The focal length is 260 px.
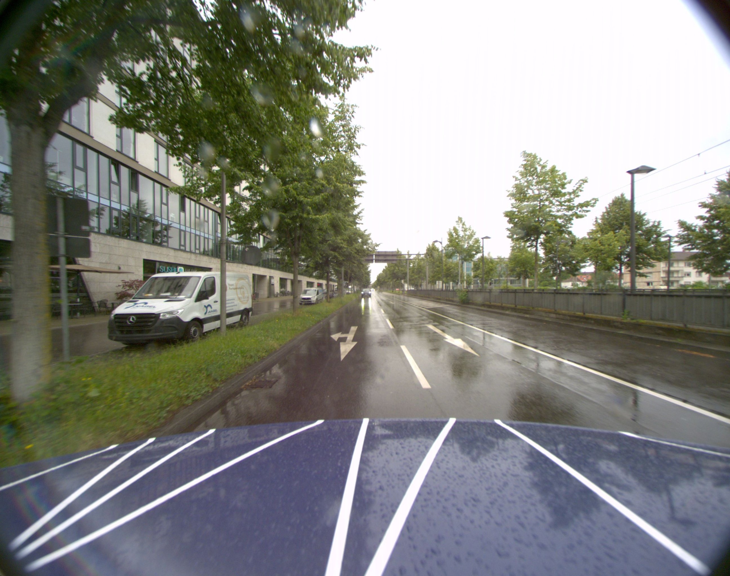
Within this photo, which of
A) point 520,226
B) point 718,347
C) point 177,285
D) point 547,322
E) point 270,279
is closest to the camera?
point 718,347

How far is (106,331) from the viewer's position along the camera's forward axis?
669 cm

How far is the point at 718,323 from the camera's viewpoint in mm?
5590

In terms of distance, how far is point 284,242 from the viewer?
13154 millimetres

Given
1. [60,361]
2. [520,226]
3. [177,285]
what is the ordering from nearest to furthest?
[60,361] → [177,285] → [520,226]

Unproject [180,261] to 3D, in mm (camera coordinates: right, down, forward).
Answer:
(-16303, -2573, 22475)

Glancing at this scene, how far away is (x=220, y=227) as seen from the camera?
7.16m

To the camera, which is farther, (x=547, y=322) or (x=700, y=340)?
(x=547, y=322)

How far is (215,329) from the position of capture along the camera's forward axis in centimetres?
756

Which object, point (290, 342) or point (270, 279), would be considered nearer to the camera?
point (290, 342)

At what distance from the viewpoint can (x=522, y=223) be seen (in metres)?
11.5

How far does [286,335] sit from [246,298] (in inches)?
160

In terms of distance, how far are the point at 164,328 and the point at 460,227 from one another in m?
21.8

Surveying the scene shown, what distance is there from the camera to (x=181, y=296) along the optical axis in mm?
8272

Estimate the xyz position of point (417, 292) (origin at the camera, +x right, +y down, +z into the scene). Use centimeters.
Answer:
(827, 29, 4135)

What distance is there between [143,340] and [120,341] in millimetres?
509

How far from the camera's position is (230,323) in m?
9.72

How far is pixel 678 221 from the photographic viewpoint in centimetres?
2461

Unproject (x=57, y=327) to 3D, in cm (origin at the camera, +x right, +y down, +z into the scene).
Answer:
(-1306, 156, 1085)

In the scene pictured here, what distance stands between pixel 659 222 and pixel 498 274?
33.9 metres

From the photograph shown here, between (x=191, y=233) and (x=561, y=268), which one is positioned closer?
(x=191, y=233)

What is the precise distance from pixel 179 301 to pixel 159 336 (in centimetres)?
123

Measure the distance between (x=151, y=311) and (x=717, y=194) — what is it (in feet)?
132
